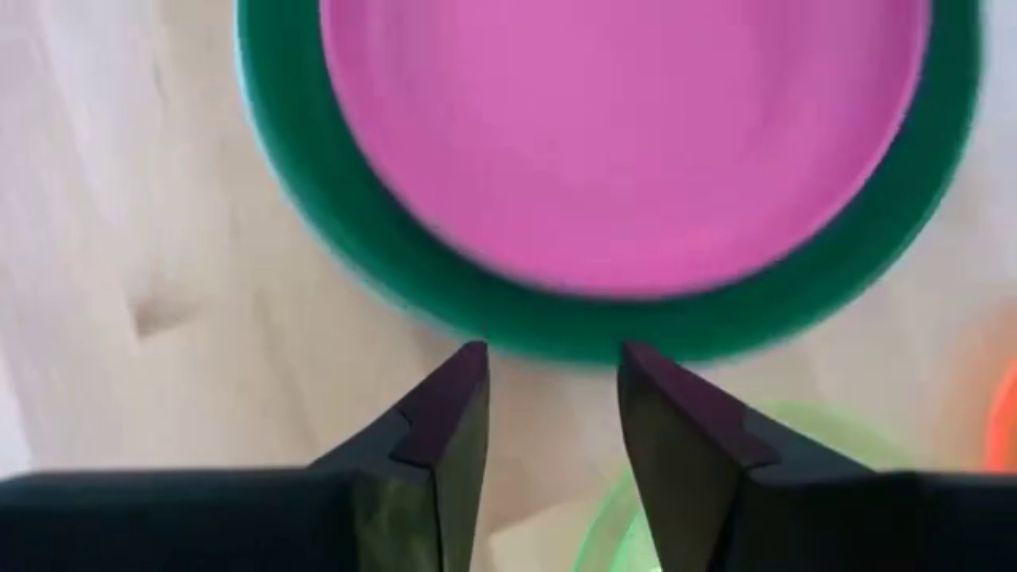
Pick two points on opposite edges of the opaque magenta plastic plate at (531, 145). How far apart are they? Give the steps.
True span ≈ 16.6 cm
Opposite edges: (364, 149), (885, 149)
Span in pixels = 885 − 364 = 521 px
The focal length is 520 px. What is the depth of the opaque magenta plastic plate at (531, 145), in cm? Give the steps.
Depth = focal length × true span ÷ span in pixels = 520 × 16.6 ÷ 521 = 16.6 cm
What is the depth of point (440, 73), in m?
0.181
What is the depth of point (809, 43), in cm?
17.9
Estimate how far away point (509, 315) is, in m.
0.167
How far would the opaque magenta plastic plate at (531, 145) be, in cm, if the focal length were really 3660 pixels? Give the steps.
Depth = focal length × true span ÷ span in pixels = 3660 × 16.6 ÷ 521 = 116.6 cm
